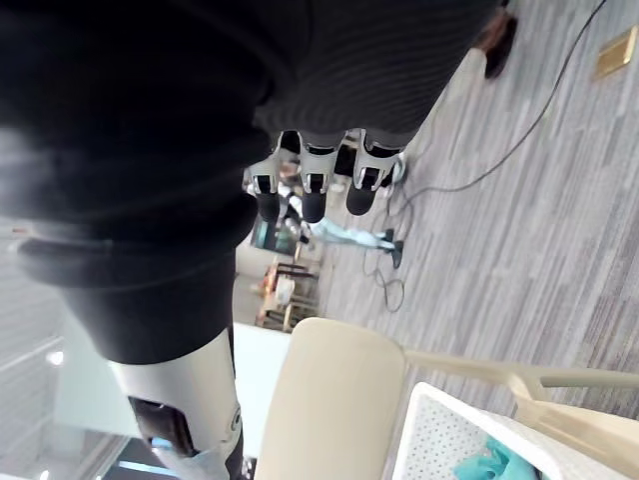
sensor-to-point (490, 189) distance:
1.238 metres
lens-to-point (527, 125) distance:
1.109 metres
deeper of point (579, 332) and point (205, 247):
point (579, 332)
